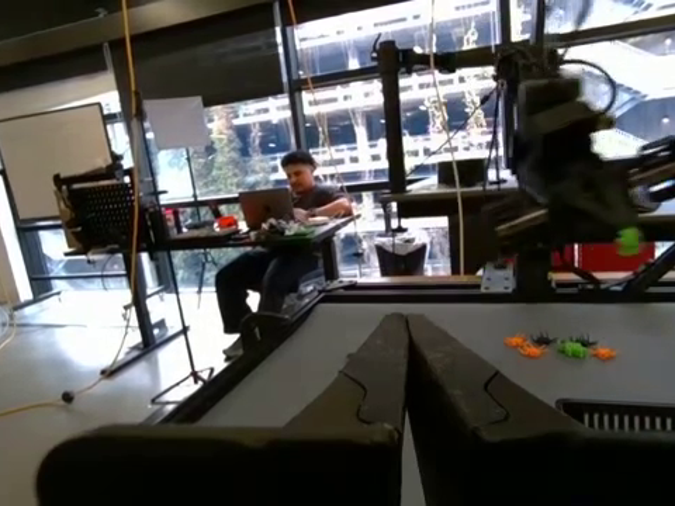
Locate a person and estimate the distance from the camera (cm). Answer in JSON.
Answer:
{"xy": [303, 183], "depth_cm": 276.3}

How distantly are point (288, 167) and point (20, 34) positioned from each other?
2.710 meters

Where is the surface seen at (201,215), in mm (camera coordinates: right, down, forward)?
(-866, -238, 2939)

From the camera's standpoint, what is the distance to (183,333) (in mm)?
3155

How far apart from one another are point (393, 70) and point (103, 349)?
292.7 centimetres

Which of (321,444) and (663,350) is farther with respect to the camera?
(663,350)

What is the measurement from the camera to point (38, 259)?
4134 millimetres

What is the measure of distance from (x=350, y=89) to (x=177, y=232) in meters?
1.543

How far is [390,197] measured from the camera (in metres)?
1.238

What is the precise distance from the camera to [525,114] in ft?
1.546

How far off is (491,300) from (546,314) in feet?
0.313

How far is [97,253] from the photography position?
2.492m

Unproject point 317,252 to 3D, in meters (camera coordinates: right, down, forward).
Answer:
(-0.108, -0.003, 2.464)

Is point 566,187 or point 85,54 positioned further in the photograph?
point 85,54

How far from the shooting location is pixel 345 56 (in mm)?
3105

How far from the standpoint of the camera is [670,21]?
258.6 centimetres

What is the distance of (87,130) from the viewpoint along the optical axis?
2.604 metres

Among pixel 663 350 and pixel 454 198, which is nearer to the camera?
pixel 663 350
